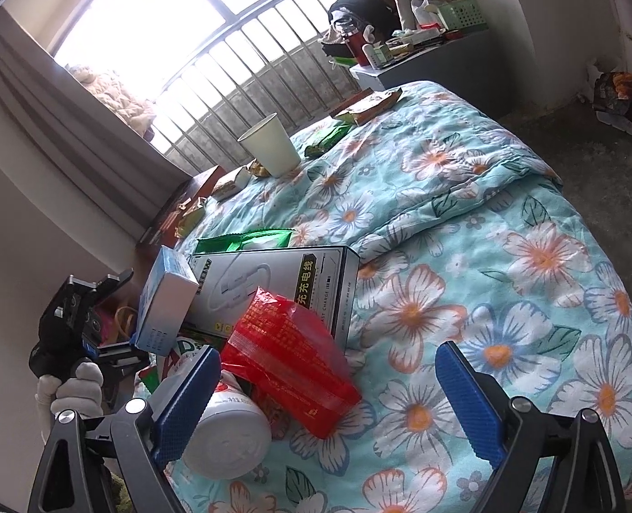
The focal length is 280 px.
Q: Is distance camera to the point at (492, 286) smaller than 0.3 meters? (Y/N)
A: Y
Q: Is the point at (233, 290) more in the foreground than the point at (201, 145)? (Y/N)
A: Y
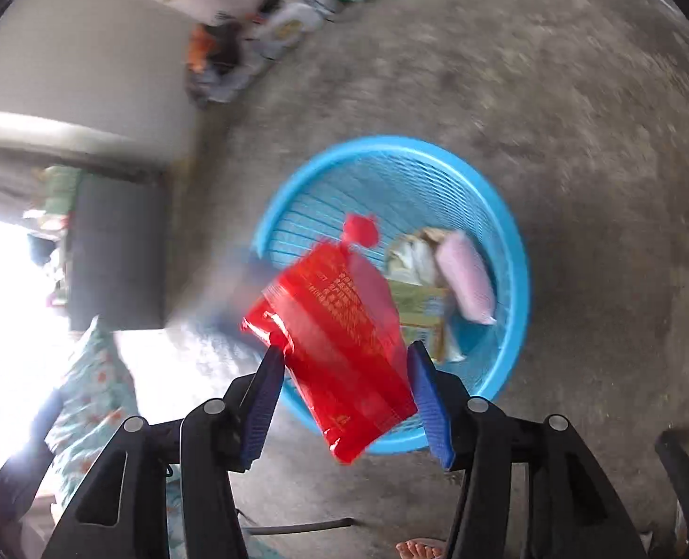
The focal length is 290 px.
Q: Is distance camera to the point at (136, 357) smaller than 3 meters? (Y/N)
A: Y
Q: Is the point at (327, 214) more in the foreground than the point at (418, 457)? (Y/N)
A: Y
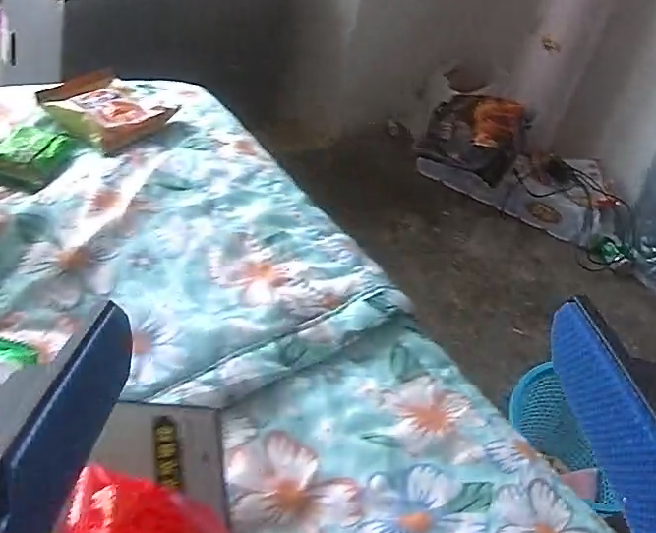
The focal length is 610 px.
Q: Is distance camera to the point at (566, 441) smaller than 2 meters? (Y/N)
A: Y
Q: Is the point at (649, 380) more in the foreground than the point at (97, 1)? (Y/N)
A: Y
